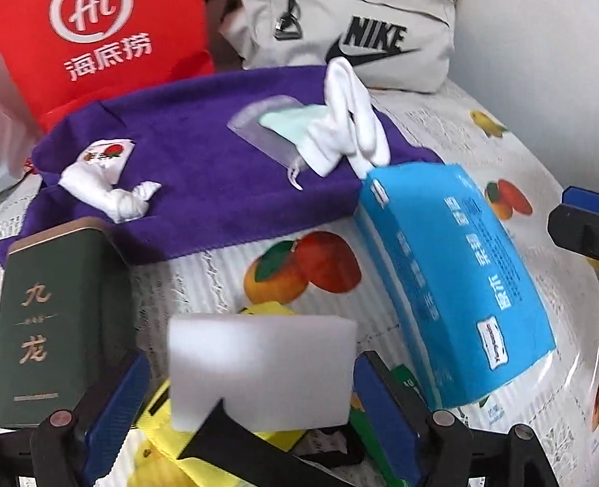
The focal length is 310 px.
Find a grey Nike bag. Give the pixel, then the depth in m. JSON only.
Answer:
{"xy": [344, 31], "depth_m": 0.315}

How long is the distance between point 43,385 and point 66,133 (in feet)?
0.93

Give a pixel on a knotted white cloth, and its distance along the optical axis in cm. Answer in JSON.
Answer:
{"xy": [110, 193], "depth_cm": 21.0}

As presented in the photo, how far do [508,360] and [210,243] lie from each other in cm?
20.6

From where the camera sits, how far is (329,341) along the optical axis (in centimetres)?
12.5

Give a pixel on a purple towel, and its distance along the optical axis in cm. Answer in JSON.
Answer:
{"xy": [207, 183], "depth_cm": 25.3}

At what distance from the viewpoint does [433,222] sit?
179 millimetres

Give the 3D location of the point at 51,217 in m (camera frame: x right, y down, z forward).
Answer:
(-0.202, -0.027, 0.197)

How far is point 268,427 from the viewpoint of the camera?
0.374ft

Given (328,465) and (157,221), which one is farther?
(157,221)

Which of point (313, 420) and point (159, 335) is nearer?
point (313, 420)

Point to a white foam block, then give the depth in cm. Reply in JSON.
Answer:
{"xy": [262, 371], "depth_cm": 11.7}

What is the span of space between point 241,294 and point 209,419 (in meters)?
0.10

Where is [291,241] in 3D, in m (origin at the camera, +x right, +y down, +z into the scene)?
(-0.006, -0.002, 0.232)

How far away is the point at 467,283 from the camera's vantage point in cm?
15.7

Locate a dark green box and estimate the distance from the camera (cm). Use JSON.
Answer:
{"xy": [49, 321], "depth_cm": 11.7}

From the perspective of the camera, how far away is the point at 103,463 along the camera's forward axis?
0.05m

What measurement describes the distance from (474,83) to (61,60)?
2.340ft

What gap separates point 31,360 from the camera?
10.4 cm

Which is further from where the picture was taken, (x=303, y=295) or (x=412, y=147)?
(x=412, y=147)

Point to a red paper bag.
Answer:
(95, 21)

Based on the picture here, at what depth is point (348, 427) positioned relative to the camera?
15.8 cm

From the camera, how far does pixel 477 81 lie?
52.0 cm
